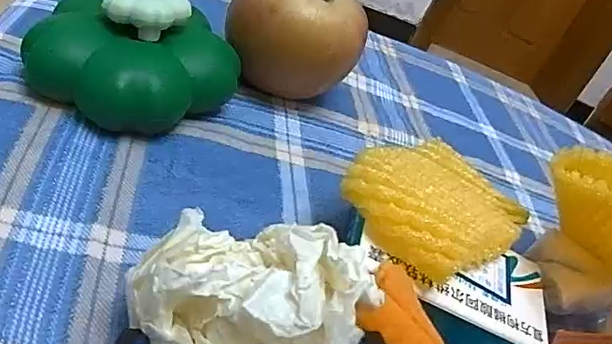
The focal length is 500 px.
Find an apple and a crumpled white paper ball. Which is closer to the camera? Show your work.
Apple: at (296, 44), depth: about 21.1 cm
Crumpled white paper ball: at (256, 320), depth: about 10.5 cm
Comparison: 10.5 < 21.1
Answer: crumpled white paper ball
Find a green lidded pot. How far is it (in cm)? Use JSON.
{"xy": [130, 68], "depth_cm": 17.9}
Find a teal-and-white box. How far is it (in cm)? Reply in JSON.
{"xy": [479, 303], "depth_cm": 16.6}
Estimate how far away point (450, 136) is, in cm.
28.3
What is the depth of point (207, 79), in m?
0.20
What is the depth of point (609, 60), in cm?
185.1
